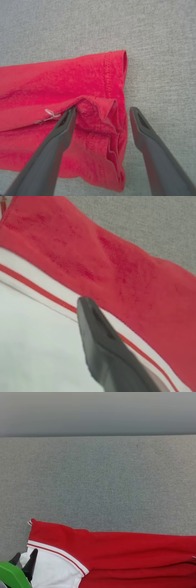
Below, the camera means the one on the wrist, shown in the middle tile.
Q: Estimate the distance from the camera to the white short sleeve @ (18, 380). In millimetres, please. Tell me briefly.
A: Somewhere near 138 mm.
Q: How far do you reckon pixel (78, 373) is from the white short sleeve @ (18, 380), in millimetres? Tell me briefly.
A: approx 36 mm
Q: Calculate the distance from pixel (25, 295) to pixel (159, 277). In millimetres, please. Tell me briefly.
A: Best guess: 107 mm.
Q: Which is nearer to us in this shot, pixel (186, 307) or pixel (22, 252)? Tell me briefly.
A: Pixel (22, 252) is in front.
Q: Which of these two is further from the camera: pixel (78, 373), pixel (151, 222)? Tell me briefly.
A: My answer is pixel (151, 222).
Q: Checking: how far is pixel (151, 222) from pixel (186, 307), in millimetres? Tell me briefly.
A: ~76 mm
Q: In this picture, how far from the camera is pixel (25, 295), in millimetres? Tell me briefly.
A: The depth is 149 mm.
